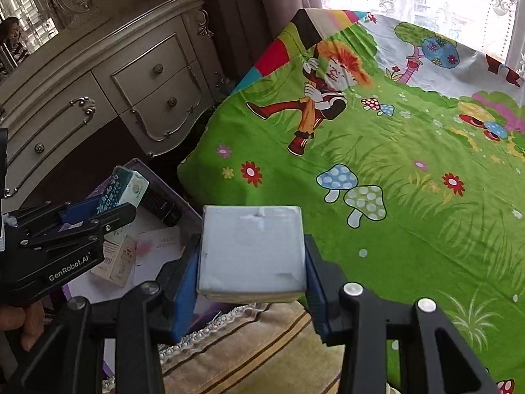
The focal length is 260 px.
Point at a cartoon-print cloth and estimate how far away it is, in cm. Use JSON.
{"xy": [434, 175], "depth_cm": 29.0}
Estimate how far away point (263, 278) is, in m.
0.088
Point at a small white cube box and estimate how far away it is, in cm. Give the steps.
Position in the image: (251, 258)
Edge pixels: (201, 254), (305, 254)
Size in the image = 305 - 201 = 104 px
True size ≈ 4.1 cm
Depth = focal length · true size / size in the image = 260 · 4.1 / 104 = 10.2 cm
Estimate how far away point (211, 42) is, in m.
0.675
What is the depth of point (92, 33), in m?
0.706
